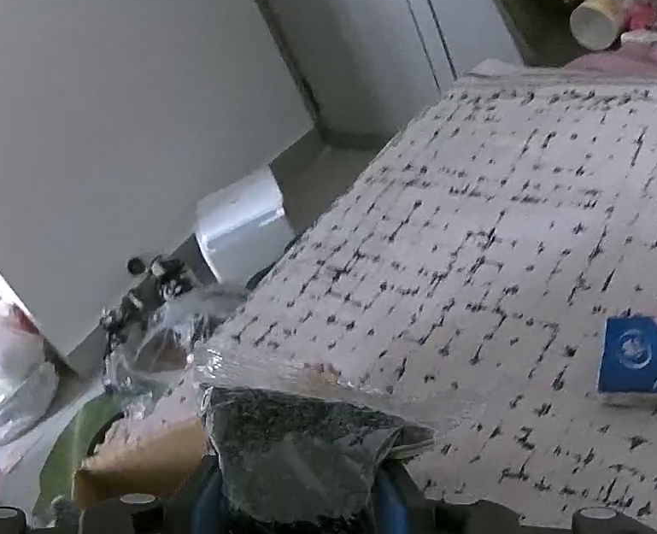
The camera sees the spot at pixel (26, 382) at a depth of 125.6 centimetres.
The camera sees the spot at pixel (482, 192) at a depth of 49.7 centimetres.
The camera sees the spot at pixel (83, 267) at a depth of 133.0 centimetres.
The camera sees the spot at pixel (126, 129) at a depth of 134.2 centimetres.
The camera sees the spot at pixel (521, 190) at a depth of 48.0 centimetres.
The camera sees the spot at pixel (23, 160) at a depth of 118.6 centimetres.
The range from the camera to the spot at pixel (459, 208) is 49.2 centimetres.
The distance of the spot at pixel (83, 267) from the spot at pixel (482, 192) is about 106.4 centimetres.
